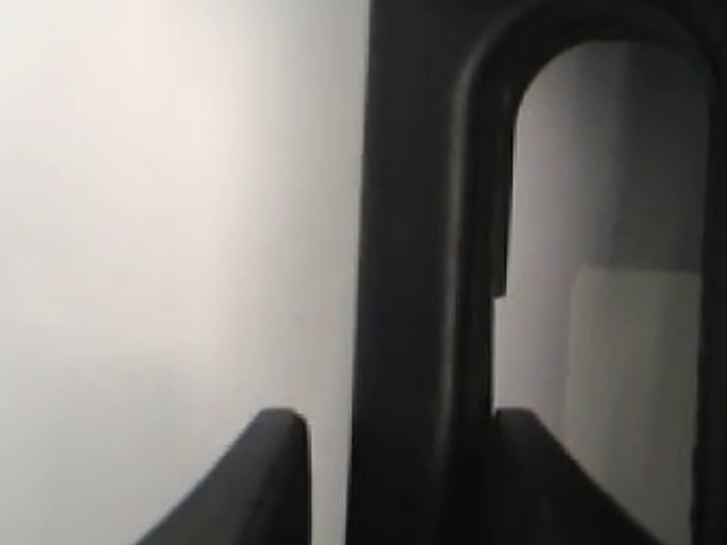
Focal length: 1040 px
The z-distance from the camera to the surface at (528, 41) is 4.9 inches.
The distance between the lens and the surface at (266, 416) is 4.5 inches.
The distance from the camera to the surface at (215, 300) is 6.6 inches.
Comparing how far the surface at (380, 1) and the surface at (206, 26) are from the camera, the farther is the surface at (206, 26).
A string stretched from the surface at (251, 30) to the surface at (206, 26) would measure 0.3 inches.
